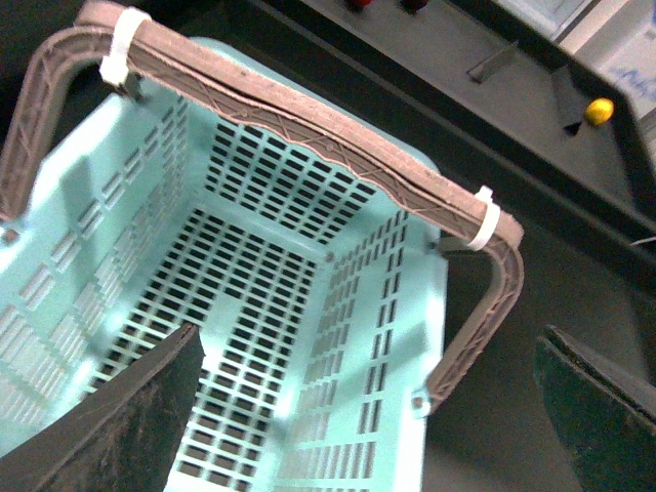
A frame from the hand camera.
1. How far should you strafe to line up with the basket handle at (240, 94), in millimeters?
52 mm left.
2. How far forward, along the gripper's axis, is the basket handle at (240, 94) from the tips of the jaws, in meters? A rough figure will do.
Approx. 0.14 m.
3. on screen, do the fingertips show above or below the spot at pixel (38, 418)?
Above.
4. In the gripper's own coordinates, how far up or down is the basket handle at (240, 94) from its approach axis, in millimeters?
35 mm up.
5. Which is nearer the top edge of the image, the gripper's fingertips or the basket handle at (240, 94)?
The basket handle at (240, 94).
